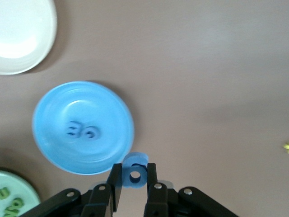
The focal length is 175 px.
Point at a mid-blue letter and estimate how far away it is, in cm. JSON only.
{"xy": [135, 161], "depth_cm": 14.6}
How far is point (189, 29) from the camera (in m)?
0.328
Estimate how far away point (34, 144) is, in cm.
38.1
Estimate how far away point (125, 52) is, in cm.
33.8
